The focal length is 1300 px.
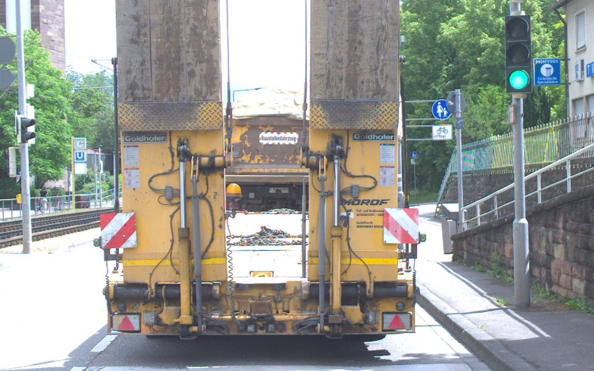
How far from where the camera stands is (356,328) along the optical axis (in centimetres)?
1010

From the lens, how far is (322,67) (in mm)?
10087

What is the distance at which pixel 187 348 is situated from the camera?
38.8 feet

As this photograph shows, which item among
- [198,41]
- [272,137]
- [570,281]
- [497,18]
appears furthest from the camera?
[497,18]

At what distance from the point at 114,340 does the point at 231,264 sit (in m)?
2.87

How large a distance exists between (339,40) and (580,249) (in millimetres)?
4981

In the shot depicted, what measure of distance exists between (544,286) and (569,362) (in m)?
5.75

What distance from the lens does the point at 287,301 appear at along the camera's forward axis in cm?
1037

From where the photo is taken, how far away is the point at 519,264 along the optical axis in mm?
17210

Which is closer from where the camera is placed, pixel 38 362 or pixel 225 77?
pixel 225 77

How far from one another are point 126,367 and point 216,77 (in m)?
2.51

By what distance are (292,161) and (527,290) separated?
616cm

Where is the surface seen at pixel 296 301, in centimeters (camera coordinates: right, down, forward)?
(-1, 92, 1037)

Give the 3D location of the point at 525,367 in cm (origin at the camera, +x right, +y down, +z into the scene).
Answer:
(172, 136, 979)

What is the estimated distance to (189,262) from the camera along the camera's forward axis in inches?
396

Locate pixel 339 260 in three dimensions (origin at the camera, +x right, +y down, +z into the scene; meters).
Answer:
(0.33, 0.59, 10.16)

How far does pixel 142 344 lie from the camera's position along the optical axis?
39.9 ft

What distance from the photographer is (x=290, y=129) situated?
21289 millimetres

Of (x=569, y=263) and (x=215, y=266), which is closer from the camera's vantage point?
(x=215, y=266)

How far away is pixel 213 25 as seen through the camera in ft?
32.7

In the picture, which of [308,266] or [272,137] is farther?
[272,137]

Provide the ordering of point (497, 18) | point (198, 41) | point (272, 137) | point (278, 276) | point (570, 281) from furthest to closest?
point (497, 18)
point (272, 137)
point (570, 281)
point (278, 276)
point (198, 41)

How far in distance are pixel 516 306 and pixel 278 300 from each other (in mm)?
4623
